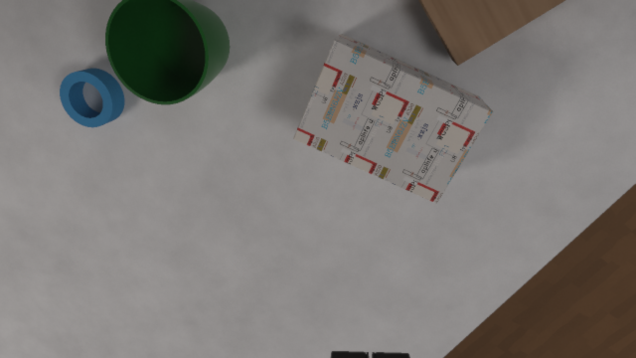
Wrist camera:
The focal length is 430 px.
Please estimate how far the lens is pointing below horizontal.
66 degrees
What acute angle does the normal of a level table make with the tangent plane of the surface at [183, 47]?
90 degrees
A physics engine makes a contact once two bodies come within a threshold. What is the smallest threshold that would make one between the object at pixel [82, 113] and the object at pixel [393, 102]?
7 inches
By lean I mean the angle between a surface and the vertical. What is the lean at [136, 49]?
7 degrees
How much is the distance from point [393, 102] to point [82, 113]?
11 inches
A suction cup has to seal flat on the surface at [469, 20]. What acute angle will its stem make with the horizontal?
90 degrees
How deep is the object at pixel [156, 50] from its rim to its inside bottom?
2 inches
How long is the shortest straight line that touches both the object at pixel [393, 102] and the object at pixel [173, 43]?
3 inches
